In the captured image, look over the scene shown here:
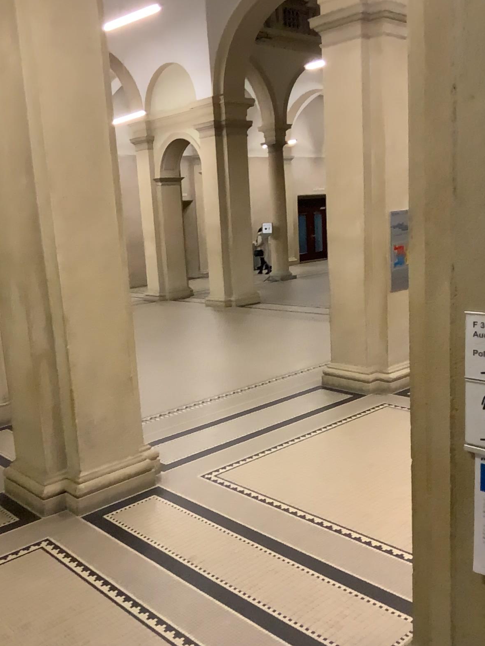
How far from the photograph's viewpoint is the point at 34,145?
4587mm

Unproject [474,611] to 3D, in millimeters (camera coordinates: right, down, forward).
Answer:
(782, 975, 2224)

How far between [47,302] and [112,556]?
6.15ft

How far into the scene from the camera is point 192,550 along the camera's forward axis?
4255mm

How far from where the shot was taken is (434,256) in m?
2.37

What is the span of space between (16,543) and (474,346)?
3529 millimetres

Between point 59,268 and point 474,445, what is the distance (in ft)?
11.6

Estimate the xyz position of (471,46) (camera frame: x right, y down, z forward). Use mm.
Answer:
(667, -807, 1944)

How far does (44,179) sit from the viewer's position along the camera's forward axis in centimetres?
466

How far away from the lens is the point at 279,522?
15.0 ft

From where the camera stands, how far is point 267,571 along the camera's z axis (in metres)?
3.97

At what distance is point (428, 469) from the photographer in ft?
8.62

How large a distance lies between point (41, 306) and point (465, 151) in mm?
3562

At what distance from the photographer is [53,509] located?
4856 mm

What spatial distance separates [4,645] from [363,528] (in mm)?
2333

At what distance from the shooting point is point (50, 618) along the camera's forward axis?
359 cm

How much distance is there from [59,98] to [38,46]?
369 millimetres

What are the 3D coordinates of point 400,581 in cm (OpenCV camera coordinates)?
(91, 148, 378)
